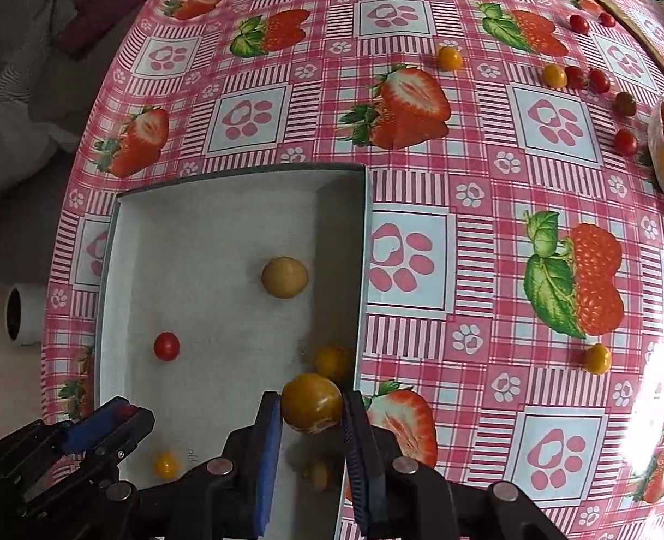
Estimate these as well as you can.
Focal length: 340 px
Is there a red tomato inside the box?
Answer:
Yes, there's one.
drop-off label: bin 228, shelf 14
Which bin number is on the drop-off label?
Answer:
Bin 228
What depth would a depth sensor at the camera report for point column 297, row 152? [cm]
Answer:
approx. 24.5 cm
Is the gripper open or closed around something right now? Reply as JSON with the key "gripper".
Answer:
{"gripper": "closed"}
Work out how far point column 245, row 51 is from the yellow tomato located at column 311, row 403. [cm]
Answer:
approx. 33.8 cm
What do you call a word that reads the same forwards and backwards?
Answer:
It's called a palindrome.
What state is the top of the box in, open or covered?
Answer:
The box is open at the top.
